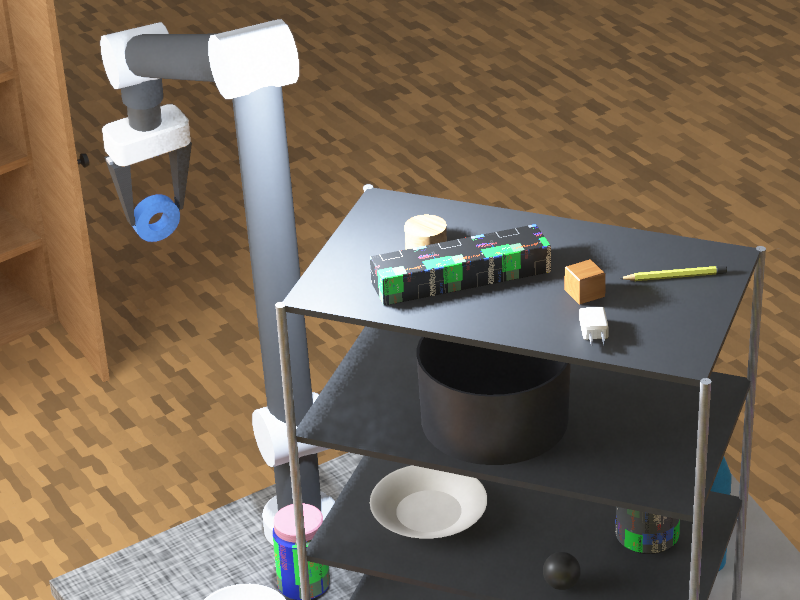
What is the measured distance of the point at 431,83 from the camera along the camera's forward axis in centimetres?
504.9

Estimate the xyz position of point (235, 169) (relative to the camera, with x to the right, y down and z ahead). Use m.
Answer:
(-0.387, -0.307, 4.728)

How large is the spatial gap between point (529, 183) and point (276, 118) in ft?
7.649

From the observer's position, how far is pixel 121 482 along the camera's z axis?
12.354ft

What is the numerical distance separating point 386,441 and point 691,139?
2.674 meters

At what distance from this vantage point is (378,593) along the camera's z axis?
2551 millimetres

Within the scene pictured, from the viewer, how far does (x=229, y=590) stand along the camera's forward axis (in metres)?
2.552

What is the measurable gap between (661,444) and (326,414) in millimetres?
379

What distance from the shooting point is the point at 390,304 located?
84.57 inches

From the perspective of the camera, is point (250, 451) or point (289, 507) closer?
point (289, 507)

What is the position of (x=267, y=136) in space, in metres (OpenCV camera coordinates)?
(-0.154, -0.190, 2.334)

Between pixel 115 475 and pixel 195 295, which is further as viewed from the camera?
pixel 195 295

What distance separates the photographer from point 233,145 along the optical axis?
15.827 feet

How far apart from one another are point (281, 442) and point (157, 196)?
552 mm

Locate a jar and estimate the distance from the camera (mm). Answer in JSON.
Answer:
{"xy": [289, 553], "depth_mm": 2513}

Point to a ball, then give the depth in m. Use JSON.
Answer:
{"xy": [561, 570], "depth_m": 2.257}

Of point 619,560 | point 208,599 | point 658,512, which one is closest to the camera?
point 658,512

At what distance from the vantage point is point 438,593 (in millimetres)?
2547

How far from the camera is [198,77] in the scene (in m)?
2.459
